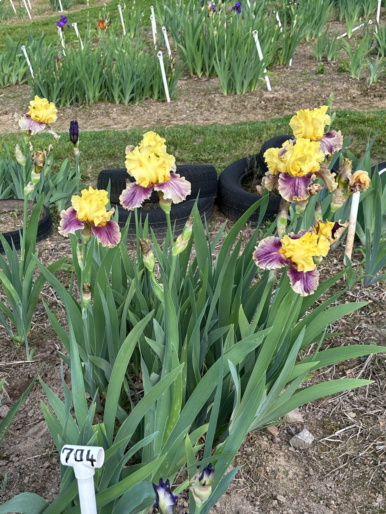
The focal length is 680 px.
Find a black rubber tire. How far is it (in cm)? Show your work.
Position in the image: (188, 171)
Edges: (98, 183), (217, 179)
Span in the image = √((217 − 98)² + (183 − 179)²) = 119 px
True span ≈ 54.2 cm
Distance = focal length × true span ÷ span in the image = 680 × 54.2 ÷ 119 = 309.7 cm
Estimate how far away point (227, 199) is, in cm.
308.6
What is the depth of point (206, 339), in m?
1.92
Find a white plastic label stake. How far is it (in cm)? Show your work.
Position in the image: (352, 224)
Edges: (344, 263), (357, 191)
Span in the image = √((357 − 344)² + (263 − 191)²) = 73 px
True span ≈ 26.5 cm
Distance = focal length × true span ÷ span in the image = 680 × 26.5 ÷ 73 = 246.8 cm
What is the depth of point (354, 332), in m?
2.33
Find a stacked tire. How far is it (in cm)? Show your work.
Position in the image: (150, 206)
Edges: (110, 201), (215, 195)
Span in the image = √((215 − 110)² + (201 − 195)²) = 105 px
True span ≈ 47.7 cm
Distance = focal length × true span ÷ span in the image = 680 × 47.7 ÷ 105 = 308.9 cm
